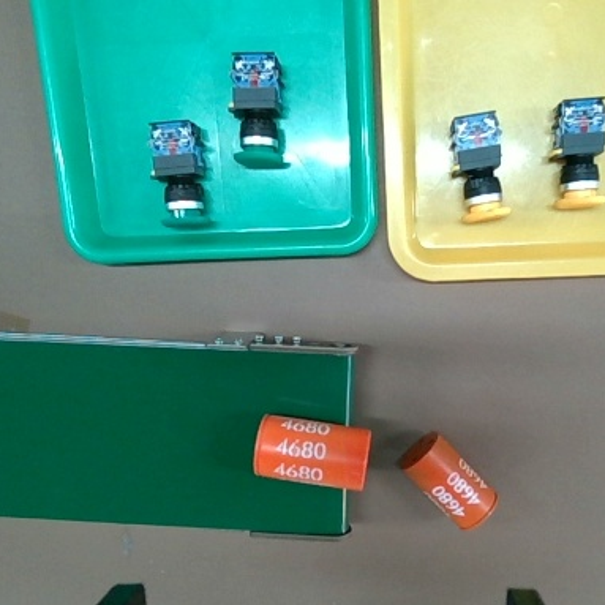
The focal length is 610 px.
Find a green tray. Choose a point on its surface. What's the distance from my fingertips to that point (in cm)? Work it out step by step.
Where the fingertips would meet: at (332, 604), depth: about 16.4 cm
Green tray: at (127, 63), depth: about 47.9 cm
Ahead = object depth - fingertip depth = 47.9 - 16.4 = 31.5 cm
Right of the fingertips: about -18.3 cm
Down from the fingertips: about -31.1 cm
Distance = sqrt(ahead^2 + right^2 + down^2) = sqrt(31.5^2 + (-18.3)^2 + (-31.1)^2) = 47.9 cm
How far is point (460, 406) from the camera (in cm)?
53.9
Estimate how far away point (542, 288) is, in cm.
51.2
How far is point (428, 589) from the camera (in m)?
0.584
